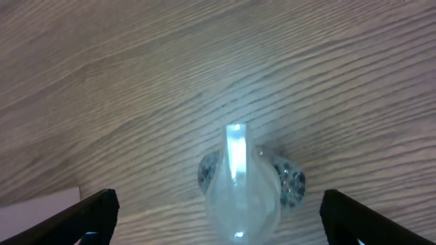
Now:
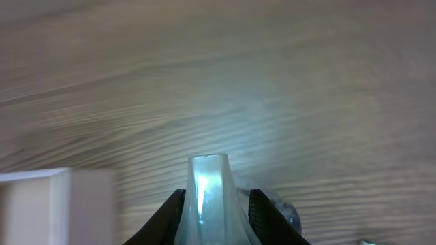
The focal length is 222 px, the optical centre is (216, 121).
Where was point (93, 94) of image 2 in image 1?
[39, 108]
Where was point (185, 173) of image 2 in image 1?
[151, 178]
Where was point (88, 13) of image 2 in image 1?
[12, 13]
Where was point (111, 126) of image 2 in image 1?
[65, 140]
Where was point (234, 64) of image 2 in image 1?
[183, 44]
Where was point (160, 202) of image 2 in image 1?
[131, 214]
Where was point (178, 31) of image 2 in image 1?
[115, 16]
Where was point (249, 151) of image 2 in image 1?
[216, 143]
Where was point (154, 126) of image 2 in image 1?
[109, 132]
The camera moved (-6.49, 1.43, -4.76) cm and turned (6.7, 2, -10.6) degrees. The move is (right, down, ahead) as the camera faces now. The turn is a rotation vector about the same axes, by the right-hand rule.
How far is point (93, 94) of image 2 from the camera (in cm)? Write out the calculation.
Same point in image 1: (39, 108)
Lens distortion: small
Without the rotation = (39, 108) rotated by (-6.7, -2, 10.6) degrees = (31, 100)
Shift in x = 31 − 93 = -62 px
Pixels from centre = 31 − 216 = -185 px
Depth = (focal length × move right − pixels from centre × move ahead) / shift = (222 × (-6.49) − (-185) × (-4.76)) / (-62) = (-1440.78 − 880.6) / (-62) = -2321.38 / (-62) = 37.4 cm
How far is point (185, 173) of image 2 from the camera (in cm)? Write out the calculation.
Same point in image 1: (151, 178)
Lens distortion: small
Without the rotation = (151, 178) rotated by (-6.7, -2, 10.6) degrees = (128, 193)
Shift in x = 128 − 185 = -57 px
Pixels from centre = 128 − 216 = -88 px
Depth = (focal length × move right − pixels from centre × move ahead) / shift = (222 × (-6.49) − (-88) × (-4.76)) / (-57) = (-1440.78 − 418.88) / (-57) = -1859.66 / (-57) = 32.6 cm
